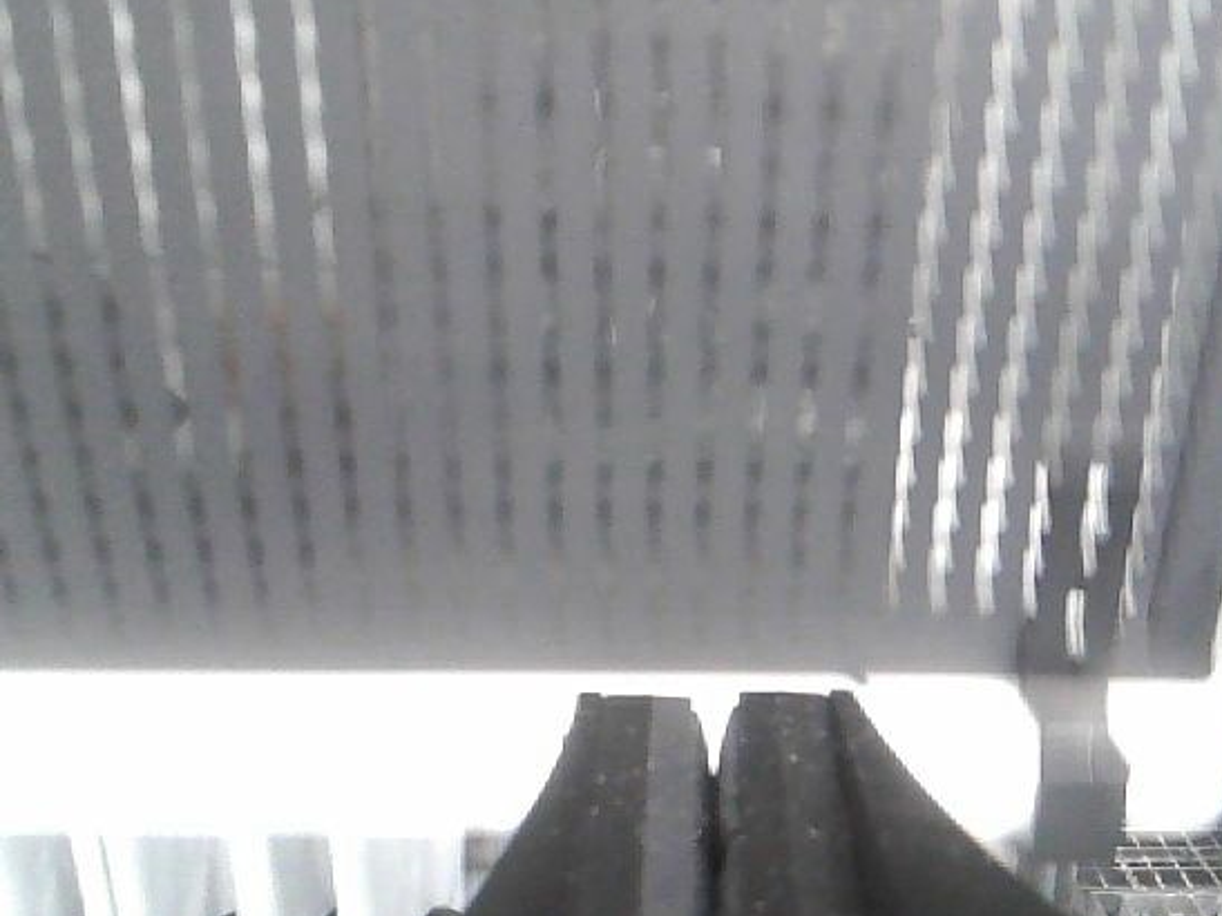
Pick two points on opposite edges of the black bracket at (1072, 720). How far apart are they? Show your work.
Physical size ≈ 13.2 cm
Endpoints: (1067, 861), (1082, 464)
Size in the image = √((1082 - 1067)² + (861 - 464)²) = 397 px
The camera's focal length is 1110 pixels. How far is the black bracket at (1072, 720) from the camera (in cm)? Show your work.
Distance from the camera = focal length × physical size / size in the image = 1110 × 13.2 / 397 = 36.9 cm
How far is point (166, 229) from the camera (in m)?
0.32
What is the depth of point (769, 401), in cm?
34.7
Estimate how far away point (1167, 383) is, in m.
0.35
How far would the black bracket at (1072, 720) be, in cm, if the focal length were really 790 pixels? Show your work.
Distance from the camera = focal length × physical size / size in the image = 790 × 13.2 / 397 = 26.3 cm
